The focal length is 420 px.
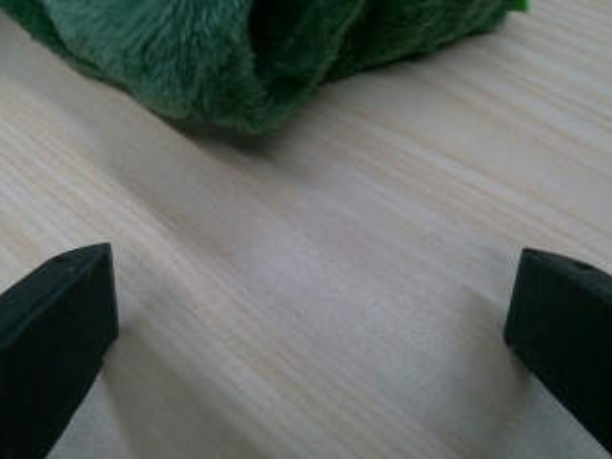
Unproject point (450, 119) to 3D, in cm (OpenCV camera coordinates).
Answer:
(4.4, -3.4, 13.3)

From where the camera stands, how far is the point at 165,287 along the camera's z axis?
10.1 cm

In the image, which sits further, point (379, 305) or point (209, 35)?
point (379, 305)

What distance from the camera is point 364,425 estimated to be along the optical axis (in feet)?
0.297

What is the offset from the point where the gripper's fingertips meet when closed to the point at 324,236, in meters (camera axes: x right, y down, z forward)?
(0.006, -0.005, -0.002)

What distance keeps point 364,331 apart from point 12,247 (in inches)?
3.65

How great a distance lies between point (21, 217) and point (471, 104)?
138mm

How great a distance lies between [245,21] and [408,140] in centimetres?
7.3

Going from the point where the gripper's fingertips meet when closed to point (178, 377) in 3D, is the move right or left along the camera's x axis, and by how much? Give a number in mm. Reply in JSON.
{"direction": "left", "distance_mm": 27}

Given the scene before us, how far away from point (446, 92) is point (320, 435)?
0.109 meters

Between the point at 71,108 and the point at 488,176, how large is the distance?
128 millimetres

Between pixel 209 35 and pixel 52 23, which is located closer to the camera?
pixel 209 35

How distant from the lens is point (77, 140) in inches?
4.69

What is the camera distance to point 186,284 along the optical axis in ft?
0.334

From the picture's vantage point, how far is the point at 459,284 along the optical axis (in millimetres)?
108

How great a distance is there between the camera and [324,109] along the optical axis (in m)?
0.131

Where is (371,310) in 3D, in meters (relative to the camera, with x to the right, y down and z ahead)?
(0.016, 0.020, 0.102)

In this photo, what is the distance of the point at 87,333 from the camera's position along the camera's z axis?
6.7cm

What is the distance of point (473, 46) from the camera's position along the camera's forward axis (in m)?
0.150

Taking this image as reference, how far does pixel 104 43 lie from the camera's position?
0.268 ft

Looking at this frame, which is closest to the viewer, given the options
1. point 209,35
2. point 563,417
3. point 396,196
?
point 209,35

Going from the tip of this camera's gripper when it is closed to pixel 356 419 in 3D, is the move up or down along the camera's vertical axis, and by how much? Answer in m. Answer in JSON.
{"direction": "down", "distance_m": 0.035}

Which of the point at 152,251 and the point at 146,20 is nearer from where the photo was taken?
the point at 146,20

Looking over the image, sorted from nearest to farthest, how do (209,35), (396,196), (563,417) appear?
(209,35) < (563,417) < (396,196)

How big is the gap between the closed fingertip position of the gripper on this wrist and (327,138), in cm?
3.7

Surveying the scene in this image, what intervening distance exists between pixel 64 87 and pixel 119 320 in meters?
0.083

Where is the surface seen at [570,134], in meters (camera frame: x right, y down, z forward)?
(0.080, -0.029, 0.133)
